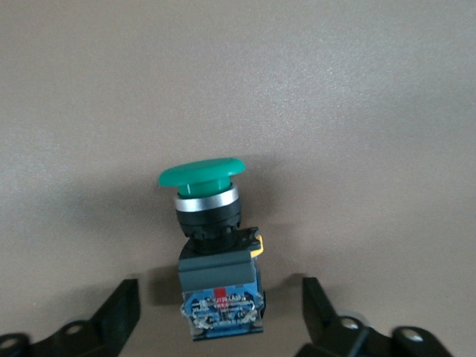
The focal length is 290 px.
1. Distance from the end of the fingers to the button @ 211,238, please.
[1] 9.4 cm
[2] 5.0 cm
[2] 5.0 cm
